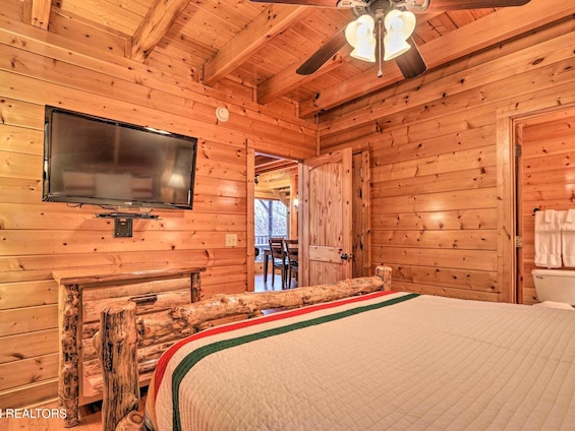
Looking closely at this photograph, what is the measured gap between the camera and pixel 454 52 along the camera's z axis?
240 centimetres

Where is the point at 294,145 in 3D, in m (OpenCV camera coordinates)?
(0.10, -0.87, 3.75)

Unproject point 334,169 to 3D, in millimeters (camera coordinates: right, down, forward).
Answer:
(548, -536, 3456)

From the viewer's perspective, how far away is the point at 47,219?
2200 millimetres

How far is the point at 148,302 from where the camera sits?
6.74ft

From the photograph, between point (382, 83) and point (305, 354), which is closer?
point (305, 354)

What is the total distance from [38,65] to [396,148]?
3.07 m

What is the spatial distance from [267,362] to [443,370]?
1.71 ft

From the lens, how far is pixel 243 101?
3.26 meters

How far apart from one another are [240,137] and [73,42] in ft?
4.90

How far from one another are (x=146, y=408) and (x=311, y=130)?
11.4ft

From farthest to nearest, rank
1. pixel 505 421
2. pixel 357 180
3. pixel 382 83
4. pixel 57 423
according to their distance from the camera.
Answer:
pixel 357 180, pixel 382 83, pixel 57 423, pixel 505 421

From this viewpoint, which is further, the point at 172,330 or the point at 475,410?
the point at 172,330

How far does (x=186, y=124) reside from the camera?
112 inches

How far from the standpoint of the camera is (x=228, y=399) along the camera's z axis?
2.45 ft

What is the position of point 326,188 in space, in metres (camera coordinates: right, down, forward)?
(0.47, -0.32, 3.57)

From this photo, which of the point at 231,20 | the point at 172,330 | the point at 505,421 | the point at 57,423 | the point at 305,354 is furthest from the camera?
the point at 231,20

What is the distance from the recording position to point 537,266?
3416 millimetres

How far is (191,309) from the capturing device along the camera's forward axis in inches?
49.5

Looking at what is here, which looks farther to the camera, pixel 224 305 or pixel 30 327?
pixel 30 327

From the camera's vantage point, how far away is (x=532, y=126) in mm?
3591

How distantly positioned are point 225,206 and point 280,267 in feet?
12.3

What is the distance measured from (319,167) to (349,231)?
93 centimetres
